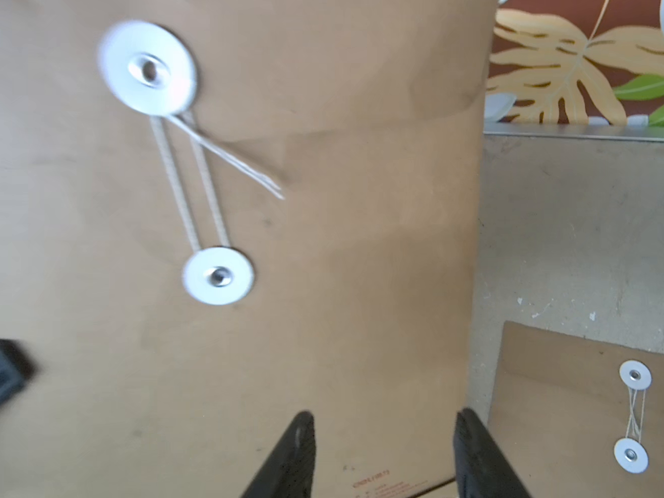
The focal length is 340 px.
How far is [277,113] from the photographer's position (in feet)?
0.386

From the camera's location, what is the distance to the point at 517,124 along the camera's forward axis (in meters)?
0.485

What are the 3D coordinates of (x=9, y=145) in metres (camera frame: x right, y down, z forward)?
(-0.097, -0.030, 0.119)

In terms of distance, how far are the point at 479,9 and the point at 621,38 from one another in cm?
38.0

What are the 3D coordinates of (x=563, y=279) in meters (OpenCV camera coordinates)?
(0.261, 0.032, 0.349)

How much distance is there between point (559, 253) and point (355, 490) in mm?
327

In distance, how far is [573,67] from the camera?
0.384 metres

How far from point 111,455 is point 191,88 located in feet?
0.491

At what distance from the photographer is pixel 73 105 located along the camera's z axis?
0.375ft

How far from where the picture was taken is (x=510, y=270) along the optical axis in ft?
1.260

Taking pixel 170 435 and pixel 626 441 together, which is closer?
pixel 170 435

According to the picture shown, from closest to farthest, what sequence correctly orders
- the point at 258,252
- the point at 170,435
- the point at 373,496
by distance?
the point at 258,252
the point at 170,435
the point at 373,496

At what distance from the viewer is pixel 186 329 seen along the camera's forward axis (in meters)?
0.145

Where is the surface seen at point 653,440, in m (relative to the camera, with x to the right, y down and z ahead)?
(0.277, 0.154, 0.259)

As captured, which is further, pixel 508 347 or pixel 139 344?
pixel 508 347

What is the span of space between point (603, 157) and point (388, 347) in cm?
41.9

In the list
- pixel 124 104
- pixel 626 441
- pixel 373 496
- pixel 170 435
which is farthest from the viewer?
pixel 626 441

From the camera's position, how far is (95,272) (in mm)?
135

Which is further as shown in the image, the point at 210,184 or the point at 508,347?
the point at 508,347

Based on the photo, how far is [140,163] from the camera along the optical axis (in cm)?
12.1

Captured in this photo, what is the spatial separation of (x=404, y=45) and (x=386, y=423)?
0.165 metres

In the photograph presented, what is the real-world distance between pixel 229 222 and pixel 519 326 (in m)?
0.342

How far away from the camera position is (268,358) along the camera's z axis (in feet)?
0.510
